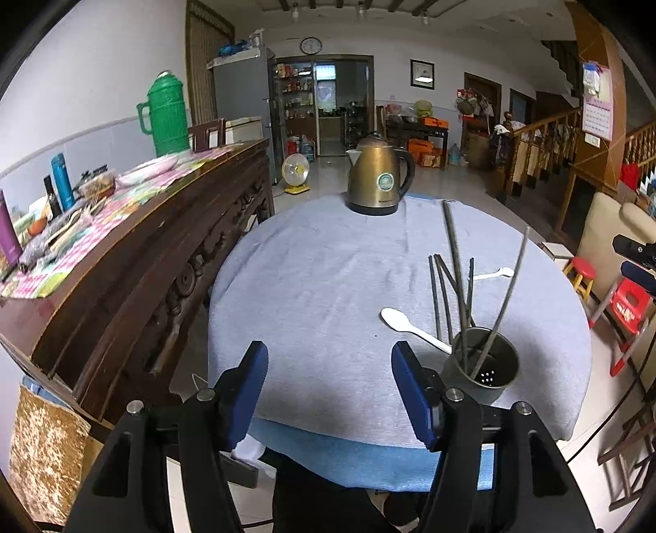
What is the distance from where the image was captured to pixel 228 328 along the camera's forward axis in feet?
1.258

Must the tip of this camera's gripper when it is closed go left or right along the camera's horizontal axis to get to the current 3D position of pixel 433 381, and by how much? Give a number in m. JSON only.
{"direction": "right", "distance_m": 0.038}

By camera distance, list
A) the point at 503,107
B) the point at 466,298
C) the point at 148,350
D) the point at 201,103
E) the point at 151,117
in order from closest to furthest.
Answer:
the point at 148,350, the point at 466,298, the point at 151,117, the point at 201,103, the point at 503,107

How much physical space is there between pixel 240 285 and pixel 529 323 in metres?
0.561

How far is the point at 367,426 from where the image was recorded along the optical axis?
0.837ft

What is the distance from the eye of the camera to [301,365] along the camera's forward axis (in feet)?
1.080

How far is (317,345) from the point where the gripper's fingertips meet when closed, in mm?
233

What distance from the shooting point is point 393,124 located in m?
3.491

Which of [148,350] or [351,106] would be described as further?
[351,106]

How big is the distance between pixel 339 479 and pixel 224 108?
124.85 inches

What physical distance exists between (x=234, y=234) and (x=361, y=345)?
17.35 inches

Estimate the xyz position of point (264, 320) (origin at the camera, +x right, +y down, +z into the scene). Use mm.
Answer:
(-102, 63, 398)

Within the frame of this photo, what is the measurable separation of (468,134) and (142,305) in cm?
547.8

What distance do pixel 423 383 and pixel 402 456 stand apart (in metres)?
0.215

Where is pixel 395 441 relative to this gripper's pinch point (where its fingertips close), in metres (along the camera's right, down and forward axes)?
(0.077, 0.144, 0.103)

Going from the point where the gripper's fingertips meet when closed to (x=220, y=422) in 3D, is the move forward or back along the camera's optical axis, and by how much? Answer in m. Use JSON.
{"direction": "back", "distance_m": 0.069}

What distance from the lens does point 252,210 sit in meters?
0.770

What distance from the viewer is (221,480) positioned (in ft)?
0.136

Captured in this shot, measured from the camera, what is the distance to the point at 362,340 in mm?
359

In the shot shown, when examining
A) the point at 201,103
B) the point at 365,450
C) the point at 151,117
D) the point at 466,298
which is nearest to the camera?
the point at 365,450

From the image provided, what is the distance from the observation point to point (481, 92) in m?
3.229

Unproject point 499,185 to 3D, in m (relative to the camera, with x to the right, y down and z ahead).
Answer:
(2.321, -1.298, 2.636)

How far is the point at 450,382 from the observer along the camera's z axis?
0.692ft

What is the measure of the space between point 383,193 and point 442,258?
0.254 meters

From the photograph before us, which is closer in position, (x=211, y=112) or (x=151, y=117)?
(x=151, y=117)

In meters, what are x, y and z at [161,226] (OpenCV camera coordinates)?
(-0.241, -0.080, 0.304)

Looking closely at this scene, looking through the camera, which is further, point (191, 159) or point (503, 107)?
point (503, 107)
